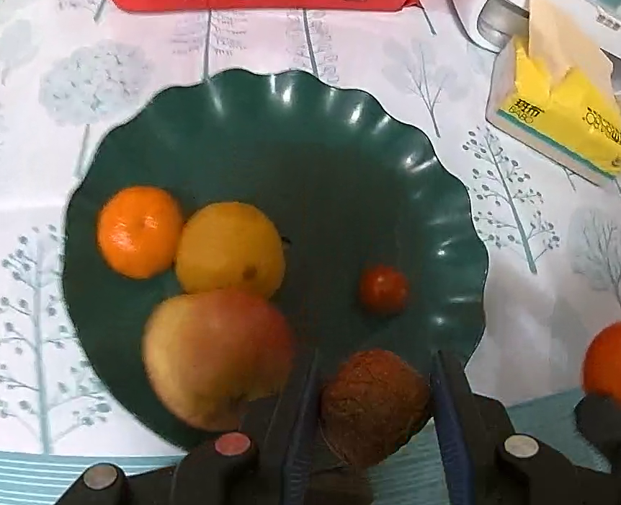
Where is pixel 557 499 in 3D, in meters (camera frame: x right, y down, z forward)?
(0.040, 0.042, 0.057)

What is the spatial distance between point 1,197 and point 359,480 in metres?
0.263

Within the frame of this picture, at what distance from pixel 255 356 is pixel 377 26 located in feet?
1.076

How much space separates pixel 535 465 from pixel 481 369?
0.200 m

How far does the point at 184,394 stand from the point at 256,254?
7.0 centimetres

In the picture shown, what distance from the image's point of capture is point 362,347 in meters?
0.238

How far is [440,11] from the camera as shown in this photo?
404mm

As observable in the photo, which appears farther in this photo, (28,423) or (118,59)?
(118,59)

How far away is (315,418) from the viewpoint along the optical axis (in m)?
0.104

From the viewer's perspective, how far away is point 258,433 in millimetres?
86

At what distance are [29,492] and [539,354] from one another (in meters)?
0.322

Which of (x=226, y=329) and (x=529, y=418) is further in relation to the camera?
(x=529, y=418)

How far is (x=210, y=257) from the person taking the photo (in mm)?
194

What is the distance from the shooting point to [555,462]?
0.066m

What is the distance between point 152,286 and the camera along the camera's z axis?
0.737 feet

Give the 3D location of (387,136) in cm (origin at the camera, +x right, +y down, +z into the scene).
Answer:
(5.0, -7.7, 28.5)

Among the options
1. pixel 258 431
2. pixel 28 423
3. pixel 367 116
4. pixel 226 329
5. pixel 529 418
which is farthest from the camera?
pixel 367 116

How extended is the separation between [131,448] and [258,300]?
106 millimetres

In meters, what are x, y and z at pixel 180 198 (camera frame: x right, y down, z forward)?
(-0.076, -0.031, 0.249)

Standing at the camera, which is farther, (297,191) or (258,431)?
(297,191)

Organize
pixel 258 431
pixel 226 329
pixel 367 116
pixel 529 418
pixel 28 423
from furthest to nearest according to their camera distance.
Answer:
1. pixel 367 116
2. pixel 529 418
3. pixel 28 423
4. pixel 226 329
5. pixel 258 431

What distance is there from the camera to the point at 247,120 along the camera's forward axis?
275 millimetres

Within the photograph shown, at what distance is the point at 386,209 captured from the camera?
0.277 m
